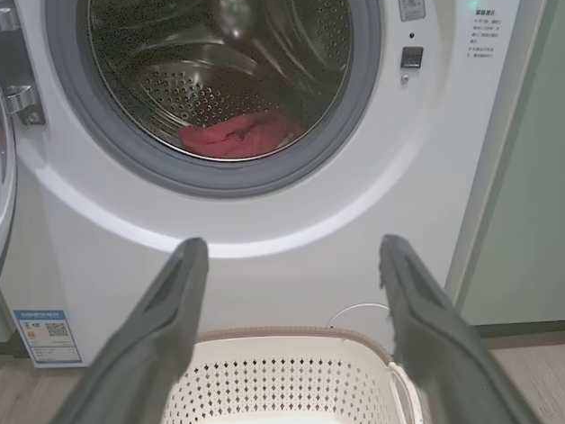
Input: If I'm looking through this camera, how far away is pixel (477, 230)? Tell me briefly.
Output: 587 mm from the camera.
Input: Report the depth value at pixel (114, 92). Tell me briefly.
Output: Looks like 476 mm.
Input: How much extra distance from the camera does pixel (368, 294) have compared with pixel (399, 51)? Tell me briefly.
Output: About 170 mm further away.
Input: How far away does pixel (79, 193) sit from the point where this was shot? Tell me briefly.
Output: Approximately 530 mm.
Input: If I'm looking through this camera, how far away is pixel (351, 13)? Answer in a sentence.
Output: It's roughly 429 mm from the lens.
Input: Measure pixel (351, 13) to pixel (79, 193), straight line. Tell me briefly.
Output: Roughly 368 mm in a straight line.
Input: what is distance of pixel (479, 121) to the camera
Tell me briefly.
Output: Roughly 479 mm.
